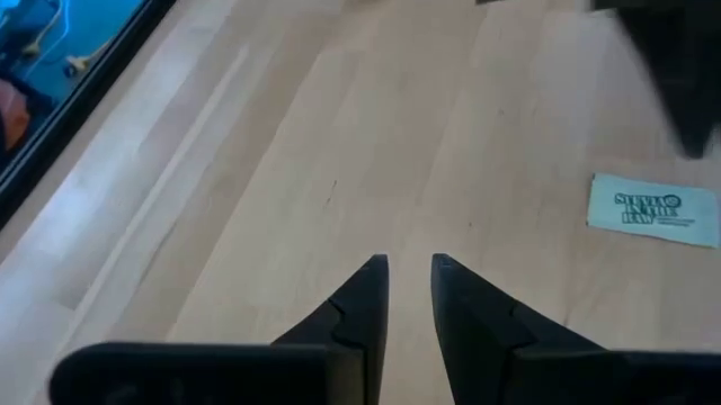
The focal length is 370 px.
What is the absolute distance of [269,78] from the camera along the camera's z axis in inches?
13.73

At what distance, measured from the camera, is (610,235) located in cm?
21.2

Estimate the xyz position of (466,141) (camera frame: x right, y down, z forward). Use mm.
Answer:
(75, -47, 264)

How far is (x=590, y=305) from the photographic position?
0.652 ft

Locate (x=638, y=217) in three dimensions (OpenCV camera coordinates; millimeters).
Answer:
(161, 6, 211)

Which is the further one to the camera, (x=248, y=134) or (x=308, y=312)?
(x=248, y=134)

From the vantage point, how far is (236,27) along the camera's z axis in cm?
40.1

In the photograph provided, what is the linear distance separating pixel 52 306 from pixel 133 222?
8.9 cm

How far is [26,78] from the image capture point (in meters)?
2.27

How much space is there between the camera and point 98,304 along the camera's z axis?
11.15 inches

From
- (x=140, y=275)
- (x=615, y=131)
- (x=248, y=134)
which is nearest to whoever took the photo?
(x=615, y=131)

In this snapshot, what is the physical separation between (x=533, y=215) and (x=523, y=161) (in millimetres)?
40

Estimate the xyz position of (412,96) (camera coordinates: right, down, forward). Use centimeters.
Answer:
(4.0, -8.9, 29.5)

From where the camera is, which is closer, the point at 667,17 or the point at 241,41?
the point at 667,17

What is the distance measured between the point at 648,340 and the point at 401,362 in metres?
0.13

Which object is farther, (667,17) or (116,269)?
(116,269)

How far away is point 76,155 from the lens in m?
0.37

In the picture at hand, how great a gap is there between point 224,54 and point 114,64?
0.14m

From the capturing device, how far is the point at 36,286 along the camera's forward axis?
1.009 ft

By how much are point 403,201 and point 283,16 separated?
266mm

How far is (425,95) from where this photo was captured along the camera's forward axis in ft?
0.96

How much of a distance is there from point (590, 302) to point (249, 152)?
270mm

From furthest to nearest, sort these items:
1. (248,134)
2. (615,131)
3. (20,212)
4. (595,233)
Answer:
(20,212), (248,134), (615,131), (595,233)
